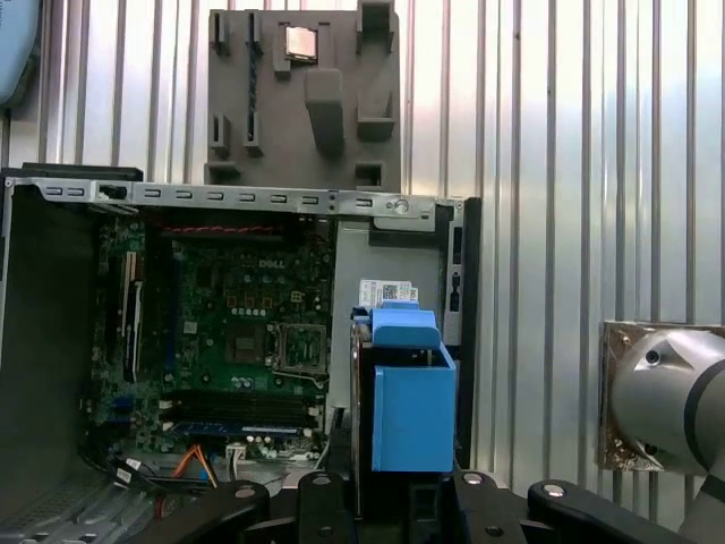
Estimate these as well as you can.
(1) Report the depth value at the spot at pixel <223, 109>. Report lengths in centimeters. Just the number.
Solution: 48.3
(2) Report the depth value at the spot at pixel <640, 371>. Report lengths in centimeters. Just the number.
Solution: 45.2
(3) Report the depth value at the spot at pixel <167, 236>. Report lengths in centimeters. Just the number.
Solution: 32.4
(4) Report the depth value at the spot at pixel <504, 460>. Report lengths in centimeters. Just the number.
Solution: 48.7
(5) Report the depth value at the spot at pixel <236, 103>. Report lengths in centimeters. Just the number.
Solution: 48.3
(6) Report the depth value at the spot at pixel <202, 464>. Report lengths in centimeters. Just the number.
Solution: 42.1
